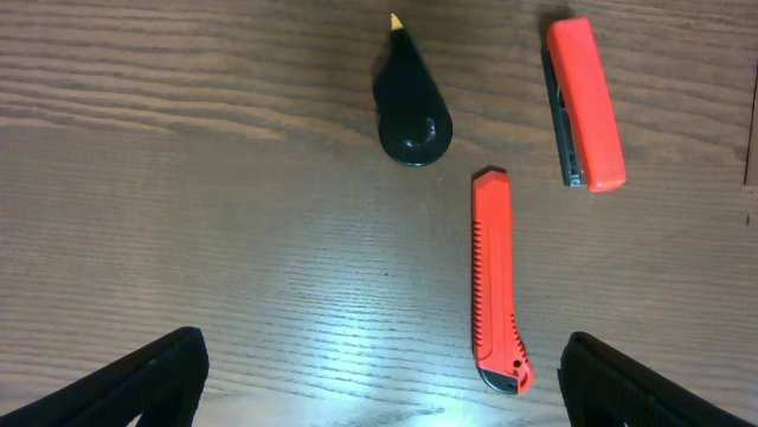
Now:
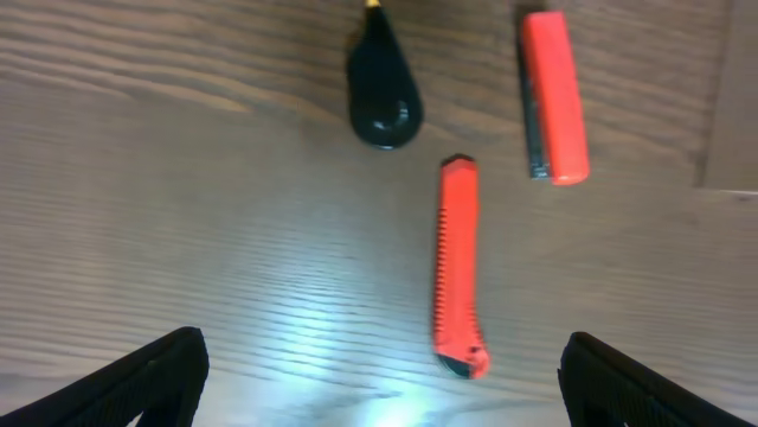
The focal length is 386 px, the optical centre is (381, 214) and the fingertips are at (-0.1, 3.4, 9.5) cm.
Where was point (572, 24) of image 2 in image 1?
[600, 28]
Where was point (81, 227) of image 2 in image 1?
[133, 255]
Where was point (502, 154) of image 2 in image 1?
[535, 164]
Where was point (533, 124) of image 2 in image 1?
[564, 131]
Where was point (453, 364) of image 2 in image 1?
[496, 379]
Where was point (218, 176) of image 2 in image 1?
[257, 201]
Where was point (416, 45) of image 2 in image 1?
[441, 63]
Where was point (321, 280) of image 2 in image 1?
[359, 298]
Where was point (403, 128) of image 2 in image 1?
[432, 145]
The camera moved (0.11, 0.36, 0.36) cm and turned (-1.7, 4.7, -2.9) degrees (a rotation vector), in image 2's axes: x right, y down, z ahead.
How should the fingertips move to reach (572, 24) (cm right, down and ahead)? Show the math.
Match in image 1: (600, 28)
Lens distortion: small
Corrected for the turn = (600, 28) rotated by (1.7, -4.7, 2.9) degrees = (572, 32)
Parallax in y = 32 − 24 = 8 px, too small to triangulate
Depth by eye ≈ 25.6 cm
Right of the camera ≈ 12.8 cm
Down from the camera ≈ -12.7 cm
Offset = (right, down, depth) − fingertips = (12.8, -12.7, 25.6) − (-0.1, 3.4, 9.5) = (12.9, -16.1, 16.1) cm
Between the fingers? no
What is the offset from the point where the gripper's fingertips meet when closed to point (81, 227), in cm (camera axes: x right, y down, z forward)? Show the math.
Match in image 1: (133, 255)
Lens distortion: small
Corrected for the turn = (133, 255) rotated by (1.7, -4.7, 2.9) degrees = (85, 231)
Parallax in x = 85 − 81 = 4 px, too small to triangulate
Depth by eye ≈ 25.0 cm
Right of the camera ≈ -19.8 cm
Down from the camera ≈ 0.9 cm
Offset = (right, down, depth) − fingertips = (-19.8, 0.9, 25.0) − (-0.1, 3.4, 9.5) = (-19.7, -2.5, 15.5) cm
Between the fingers? no
